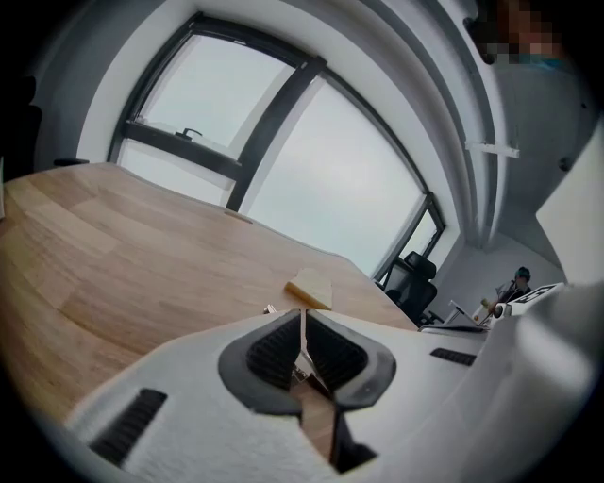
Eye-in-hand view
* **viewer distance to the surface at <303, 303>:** 11.1 inches
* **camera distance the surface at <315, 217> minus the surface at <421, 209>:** -10.9 inches
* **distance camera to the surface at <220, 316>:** 6.5 inches
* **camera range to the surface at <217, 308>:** 6.8 inches
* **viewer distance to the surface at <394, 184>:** 45.6 inches
